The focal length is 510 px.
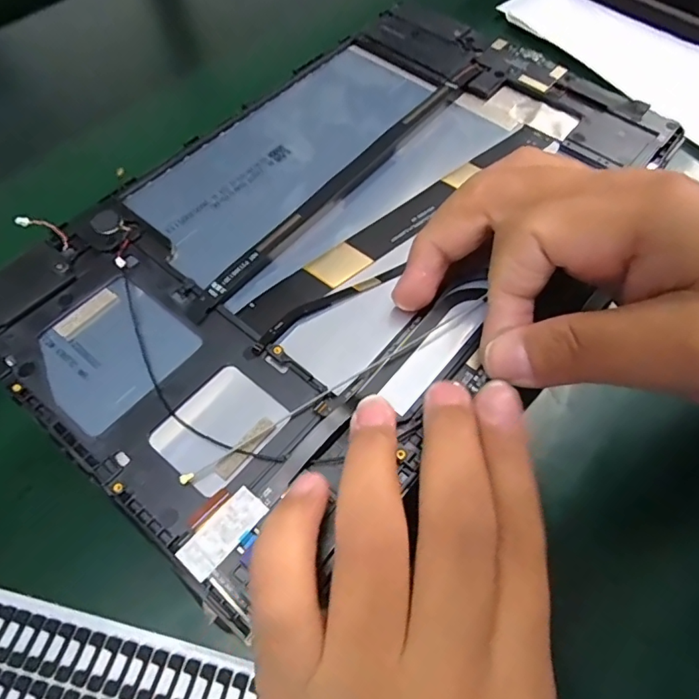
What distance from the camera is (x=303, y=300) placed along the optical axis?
0.168 meters

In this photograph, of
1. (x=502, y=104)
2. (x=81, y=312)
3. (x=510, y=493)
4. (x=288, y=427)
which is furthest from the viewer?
(x=502, y=104)

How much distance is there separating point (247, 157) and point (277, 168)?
1.3 centimetres

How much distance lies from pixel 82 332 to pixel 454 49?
0.192 meters

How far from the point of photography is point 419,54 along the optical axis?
223mm

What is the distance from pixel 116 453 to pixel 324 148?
0.135 metres

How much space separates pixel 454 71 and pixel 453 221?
0.355ft

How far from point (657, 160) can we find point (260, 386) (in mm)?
177

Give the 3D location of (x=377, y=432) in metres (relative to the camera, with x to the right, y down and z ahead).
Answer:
(0.007, 0.021, 0.127)

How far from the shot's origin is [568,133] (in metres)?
0.202

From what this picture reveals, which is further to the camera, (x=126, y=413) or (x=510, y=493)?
(x=126, y=413)

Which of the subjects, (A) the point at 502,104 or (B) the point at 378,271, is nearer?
(B) the point at 378,271

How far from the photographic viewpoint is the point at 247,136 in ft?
0.685

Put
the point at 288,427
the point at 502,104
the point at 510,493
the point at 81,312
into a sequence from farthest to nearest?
the point at 502,104 → the point at 81,312 → the point at 288,427 → the point at 510,493

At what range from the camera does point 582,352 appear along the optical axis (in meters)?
0.120

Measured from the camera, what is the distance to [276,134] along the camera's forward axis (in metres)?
0.209

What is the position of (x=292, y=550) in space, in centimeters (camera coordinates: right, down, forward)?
(-1.1, 4.1, 10.5)

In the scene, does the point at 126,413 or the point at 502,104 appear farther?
the point at 502,104

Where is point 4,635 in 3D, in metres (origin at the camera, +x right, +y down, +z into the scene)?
(-0.144, 0.120, 0.225)

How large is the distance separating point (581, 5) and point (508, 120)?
343mm

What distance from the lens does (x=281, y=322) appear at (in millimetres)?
163

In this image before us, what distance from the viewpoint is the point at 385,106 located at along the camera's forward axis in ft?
0.709

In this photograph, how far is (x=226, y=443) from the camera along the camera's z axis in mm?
147
